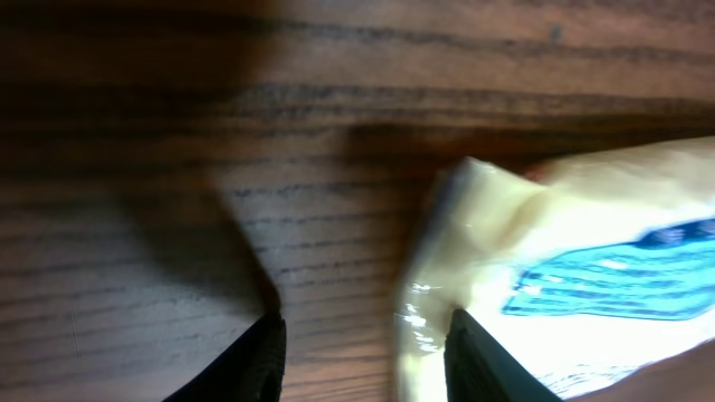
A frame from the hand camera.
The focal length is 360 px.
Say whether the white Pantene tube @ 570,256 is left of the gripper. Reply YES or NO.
NO
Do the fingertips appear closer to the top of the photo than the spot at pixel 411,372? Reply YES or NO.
YES
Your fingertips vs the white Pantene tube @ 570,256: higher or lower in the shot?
lower
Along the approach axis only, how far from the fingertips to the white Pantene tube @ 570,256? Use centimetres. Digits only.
1.1
